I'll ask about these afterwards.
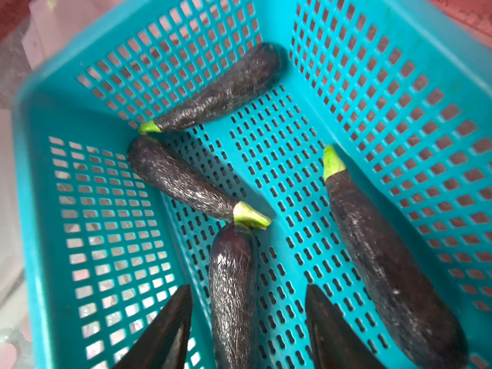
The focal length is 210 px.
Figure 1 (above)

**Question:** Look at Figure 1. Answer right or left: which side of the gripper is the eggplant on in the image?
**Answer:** Right

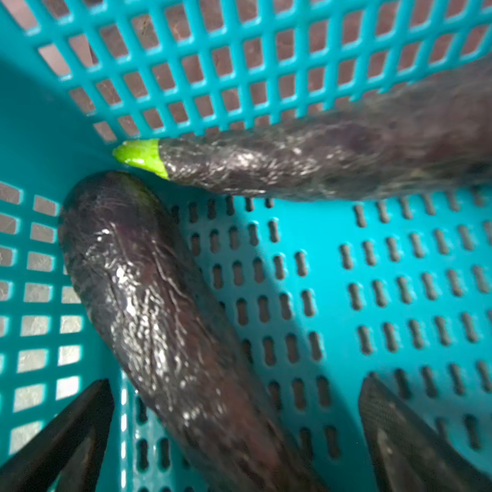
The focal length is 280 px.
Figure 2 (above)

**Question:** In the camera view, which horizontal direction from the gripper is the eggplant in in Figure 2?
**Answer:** Left

